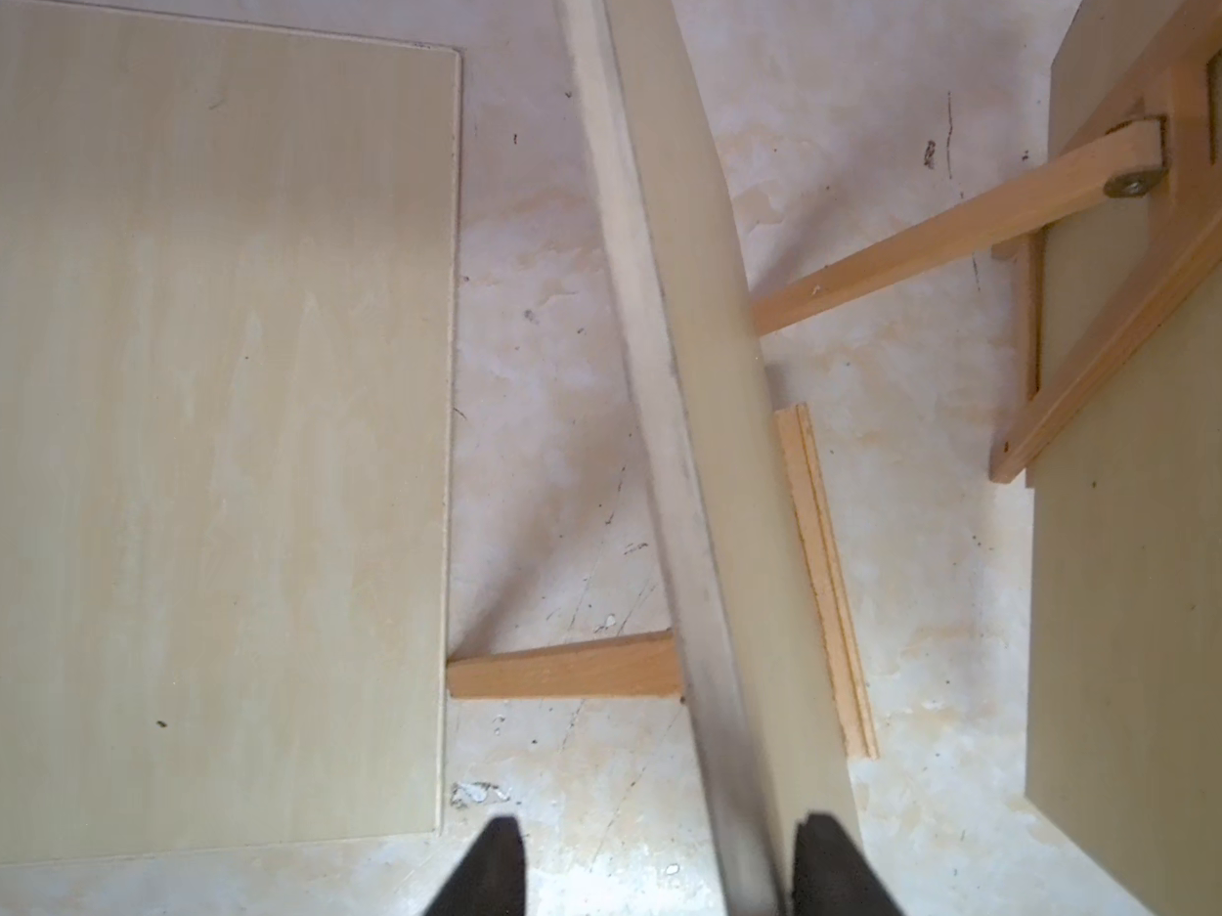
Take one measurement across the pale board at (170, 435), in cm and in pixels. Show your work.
True span ≈ 44.7 cm
Endpoints: (121, 853), (219, 23)
Span in the image = √((219 - 121)² + (853 - 23)²) = 836 px
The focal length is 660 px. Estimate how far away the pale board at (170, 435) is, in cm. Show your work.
Depth = focal length × true span / span in the image = 660 × 44.7 / 836 = 35.3 cm
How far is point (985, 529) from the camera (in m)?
0.456
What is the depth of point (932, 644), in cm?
43.9
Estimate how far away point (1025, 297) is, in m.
0.438
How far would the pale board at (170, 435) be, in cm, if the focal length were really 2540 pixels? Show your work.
Depth = focal length × true span / span in the image = 2540 × 44.7 / 836 = 135.8 cm
